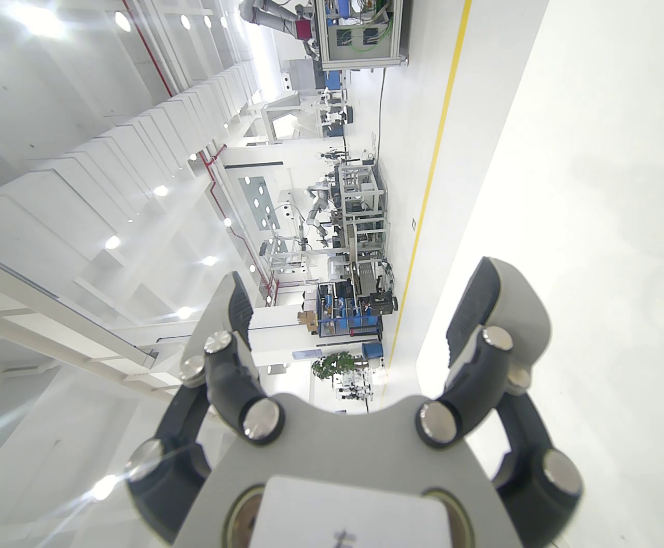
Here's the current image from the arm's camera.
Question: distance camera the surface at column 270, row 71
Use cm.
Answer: Its depth is about 605.5 cm.

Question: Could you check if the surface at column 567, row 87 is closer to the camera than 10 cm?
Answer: no

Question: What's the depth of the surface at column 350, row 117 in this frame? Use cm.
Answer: About 624.1 cm from the camera.

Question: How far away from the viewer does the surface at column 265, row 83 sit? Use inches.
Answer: Roughly 243.9 in.

